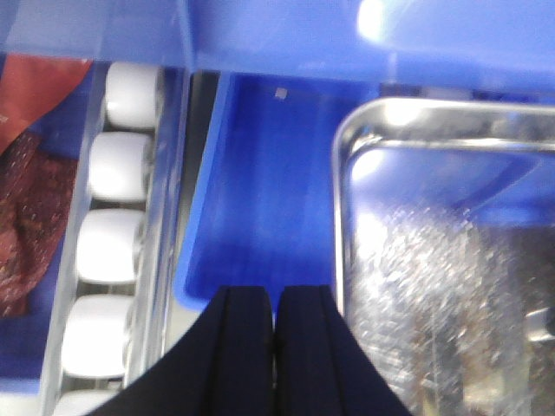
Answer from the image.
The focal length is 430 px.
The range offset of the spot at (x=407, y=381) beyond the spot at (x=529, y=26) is 35 mm.
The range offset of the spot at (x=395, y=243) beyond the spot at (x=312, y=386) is 181 mm.
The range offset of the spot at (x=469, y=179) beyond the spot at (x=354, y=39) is 69 mm.
